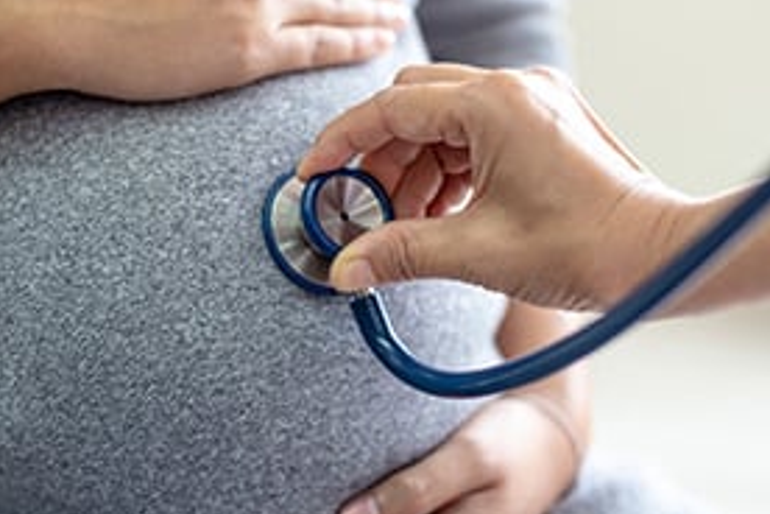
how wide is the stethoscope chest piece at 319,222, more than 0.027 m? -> Yes.
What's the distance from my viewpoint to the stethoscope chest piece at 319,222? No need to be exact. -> About 0.90 m.
